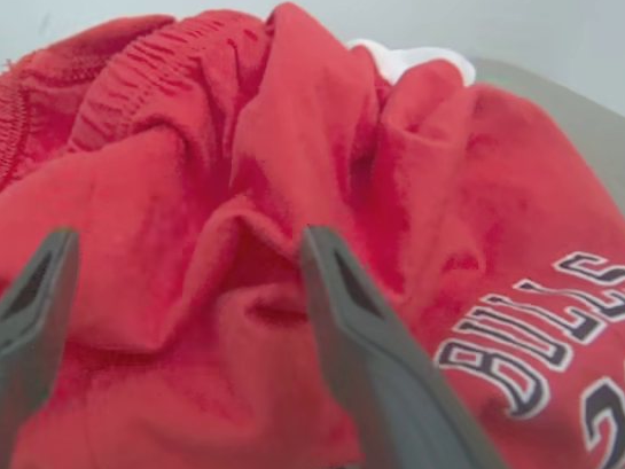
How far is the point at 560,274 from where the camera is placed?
15.8 centimetres

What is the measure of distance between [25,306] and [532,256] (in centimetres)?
13.1

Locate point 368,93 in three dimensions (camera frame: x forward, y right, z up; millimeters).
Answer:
(163, 15, 40)

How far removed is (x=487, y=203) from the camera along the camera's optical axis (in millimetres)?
170

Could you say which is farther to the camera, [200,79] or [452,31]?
[452,31]

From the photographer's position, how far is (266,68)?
154 millimetres

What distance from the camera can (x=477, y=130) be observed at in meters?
0.178

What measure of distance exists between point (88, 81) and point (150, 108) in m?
0.043

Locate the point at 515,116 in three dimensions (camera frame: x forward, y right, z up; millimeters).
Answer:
(178, 58, 35)

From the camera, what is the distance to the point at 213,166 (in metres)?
0.151

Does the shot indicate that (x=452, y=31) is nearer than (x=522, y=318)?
No

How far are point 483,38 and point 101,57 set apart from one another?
0.749m

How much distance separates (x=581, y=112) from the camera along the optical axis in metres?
0.587

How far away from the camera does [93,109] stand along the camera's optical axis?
154 millimetres

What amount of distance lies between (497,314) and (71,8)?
469mm

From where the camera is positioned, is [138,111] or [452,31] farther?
[452,31]

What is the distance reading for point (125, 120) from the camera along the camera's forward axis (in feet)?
0.488
